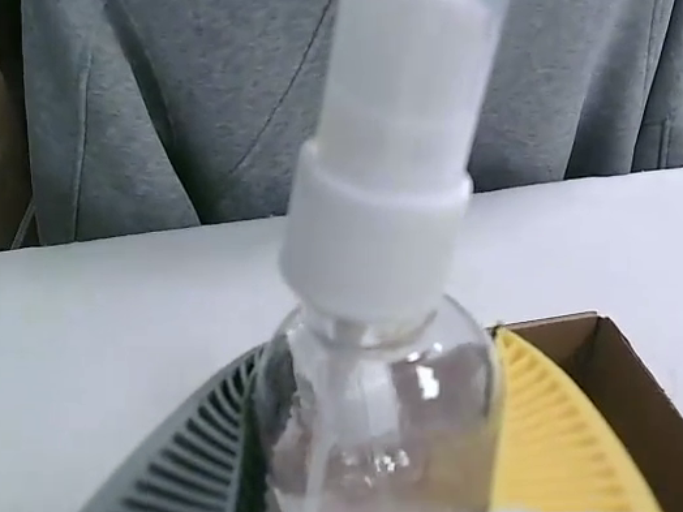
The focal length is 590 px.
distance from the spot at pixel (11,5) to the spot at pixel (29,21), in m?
around 0.962 m
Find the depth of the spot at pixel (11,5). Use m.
around 1.144 m
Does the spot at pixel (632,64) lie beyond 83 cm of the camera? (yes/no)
no
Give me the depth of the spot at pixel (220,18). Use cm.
around 35.3 cm
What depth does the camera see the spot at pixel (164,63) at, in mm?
around 372 mm
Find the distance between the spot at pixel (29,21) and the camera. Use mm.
around 362 mm
